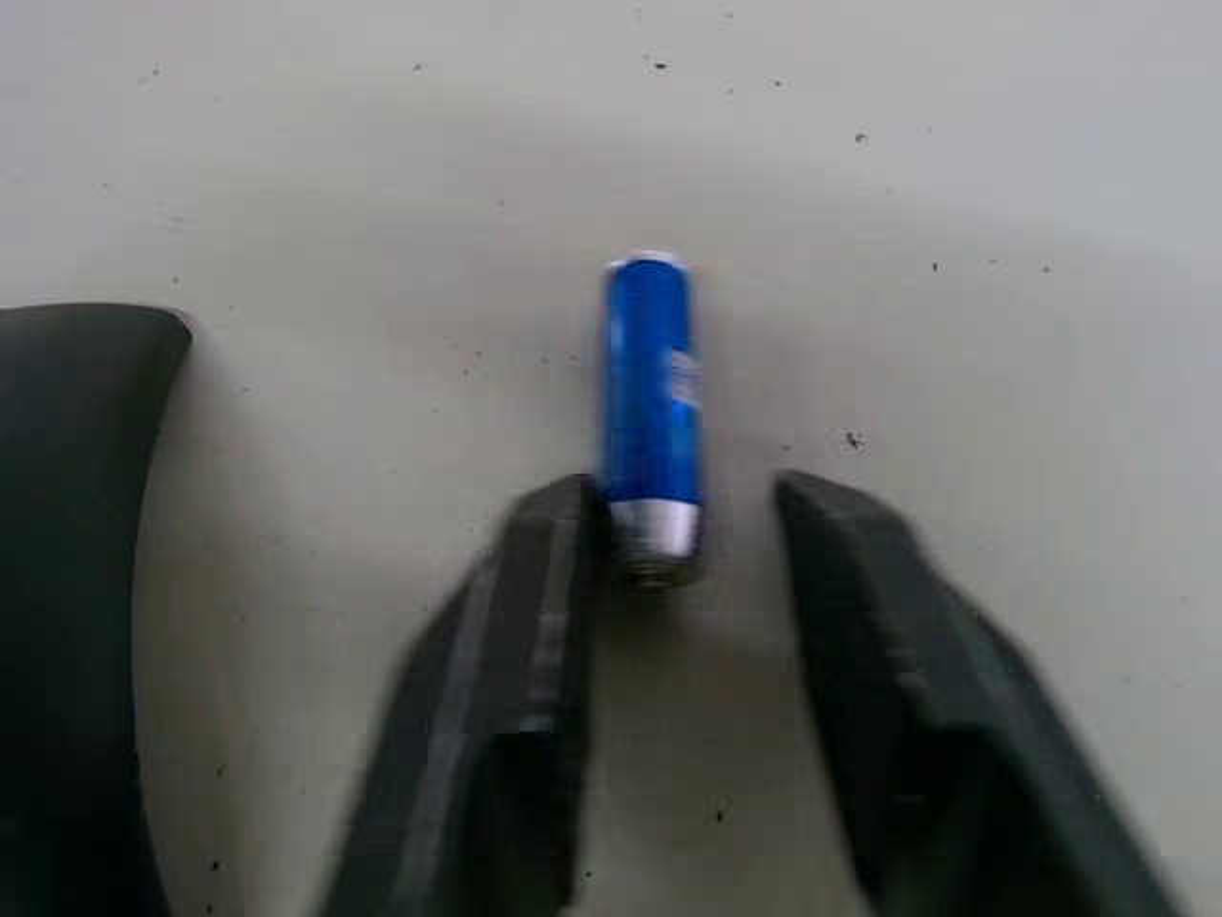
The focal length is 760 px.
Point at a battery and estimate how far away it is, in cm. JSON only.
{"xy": [650, 411], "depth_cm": 10.0}
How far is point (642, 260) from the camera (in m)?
0.11
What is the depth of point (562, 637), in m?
0.07
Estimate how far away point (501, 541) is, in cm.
7.7
